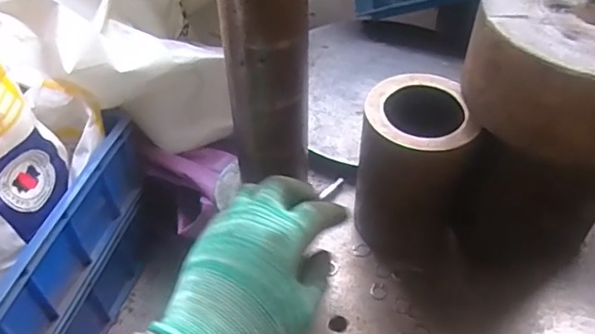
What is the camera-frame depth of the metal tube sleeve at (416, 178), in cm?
45.1
